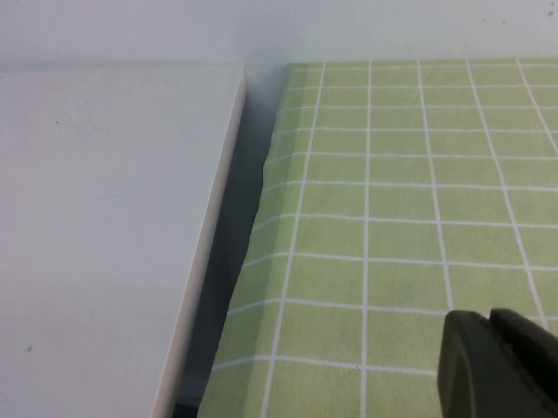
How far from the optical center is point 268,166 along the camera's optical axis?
0.433 meters

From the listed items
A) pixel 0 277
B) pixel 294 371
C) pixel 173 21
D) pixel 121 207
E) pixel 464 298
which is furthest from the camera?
pixel 173 21

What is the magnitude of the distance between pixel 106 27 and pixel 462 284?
465 millimetres

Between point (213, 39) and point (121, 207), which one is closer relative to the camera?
point (121, 207)

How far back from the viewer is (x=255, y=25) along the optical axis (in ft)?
1.809

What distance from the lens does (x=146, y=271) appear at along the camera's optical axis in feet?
1.147

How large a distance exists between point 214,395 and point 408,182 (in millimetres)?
216

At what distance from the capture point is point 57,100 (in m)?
0.550

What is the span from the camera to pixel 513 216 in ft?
1.179

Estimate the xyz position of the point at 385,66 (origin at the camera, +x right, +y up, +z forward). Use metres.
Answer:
(0.110, 0.151, 0.545)

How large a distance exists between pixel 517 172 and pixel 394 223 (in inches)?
4.35

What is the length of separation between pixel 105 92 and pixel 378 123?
0.290 meters

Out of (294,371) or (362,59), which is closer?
(294,371)

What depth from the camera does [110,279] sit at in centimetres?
34.6

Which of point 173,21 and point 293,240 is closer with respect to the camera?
point 293,240

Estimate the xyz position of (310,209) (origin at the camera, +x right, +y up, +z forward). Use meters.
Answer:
(0.022, 0.001, 0.381)

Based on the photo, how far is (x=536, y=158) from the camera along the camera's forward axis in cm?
40.8

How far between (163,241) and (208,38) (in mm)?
287

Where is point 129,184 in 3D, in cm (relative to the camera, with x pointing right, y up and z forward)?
(-12.3, 2.2, 42.7)

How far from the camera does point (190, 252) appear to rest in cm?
36.0

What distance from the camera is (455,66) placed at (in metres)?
0.533

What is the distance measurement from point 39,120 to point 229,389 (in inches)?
14.64

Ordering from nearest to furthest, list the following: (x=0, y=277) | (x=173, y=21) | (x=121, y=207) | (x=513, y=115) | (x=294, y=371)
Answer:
(x=294, y=371) → (x=0, y=277) → (x=121, y=207) → (x=513, y=115) → (x=173, y=21)
